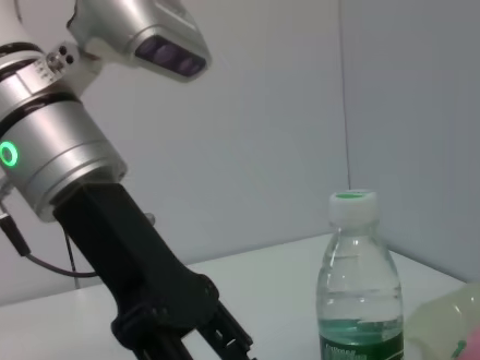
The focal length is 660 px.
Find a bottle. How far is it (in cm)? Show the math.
Pixel: (359, 288)
Edge pixels: (317, 321), (403, 316)
Span in pixels = sqrt((403 - 317)**2 + (321 - 316)**2) = 86 px
Physical span ~ 5.9 cm
Depth = focal length * physical span / span in pixels = 660 * 5.9 / 86 = 45.3 cm
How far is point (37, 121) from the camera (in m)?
0.39
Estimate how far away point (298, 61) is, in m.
0.90
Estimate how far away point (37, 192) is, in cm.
39.0
